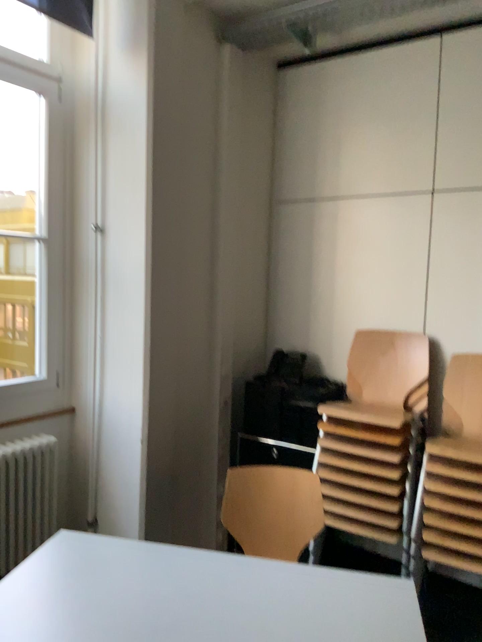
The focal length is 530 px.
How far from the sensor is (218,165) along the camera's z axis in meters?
3.05

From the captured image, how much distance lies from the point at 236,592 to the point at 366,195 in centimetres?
227

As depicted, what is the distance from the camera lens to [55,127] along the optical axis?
277 centimetres

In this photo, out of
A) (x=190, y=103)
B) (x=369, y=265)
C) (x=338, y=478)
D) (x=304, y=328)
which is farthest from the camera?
(x=304, y=328)

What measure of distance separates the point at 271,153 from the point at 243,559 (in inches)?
98.5

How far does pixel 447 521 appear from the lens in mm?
2330

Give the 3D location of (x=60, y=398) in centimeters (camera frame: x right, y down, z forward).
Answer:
(-96, 45, 286)

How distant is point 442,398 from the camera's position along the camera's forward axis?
9.55 ft

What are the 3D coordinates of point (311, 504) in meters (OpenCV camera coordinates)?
(0.31, 0.82, 2.31)

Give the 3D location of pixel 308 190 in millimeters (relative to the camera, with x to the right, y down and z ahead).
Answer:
(428, -768, 3326)

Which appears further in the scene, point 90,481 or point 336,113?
point 336,113

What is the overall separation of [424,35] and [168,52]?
4.50 feet

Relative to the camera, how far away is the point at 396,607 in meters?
1.52

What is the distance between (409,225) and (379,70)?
91cm

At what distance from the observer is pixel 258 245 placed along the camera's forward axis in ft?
11.2

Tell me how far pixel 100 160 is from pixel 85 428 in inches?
56.7

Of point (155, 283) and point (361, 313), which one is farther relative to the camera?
point (361, 313)

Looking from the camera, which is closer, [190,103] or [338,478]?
[338,478]

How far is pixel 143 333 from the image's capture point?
2631 millimetres

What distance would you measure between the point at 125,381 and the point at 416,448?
1.47 meters

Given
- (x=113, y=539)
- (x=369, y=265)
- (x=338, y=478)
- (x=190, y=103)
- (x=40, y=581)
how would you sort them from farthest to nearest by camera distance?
(x=369, y=265), (x=190, y=103), (x=338, y=478), (x=113, y=539), (x=40, y=581)

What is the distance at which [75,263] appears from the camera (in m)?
2.83

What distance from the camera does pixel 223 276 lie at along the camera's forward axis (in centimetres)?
314
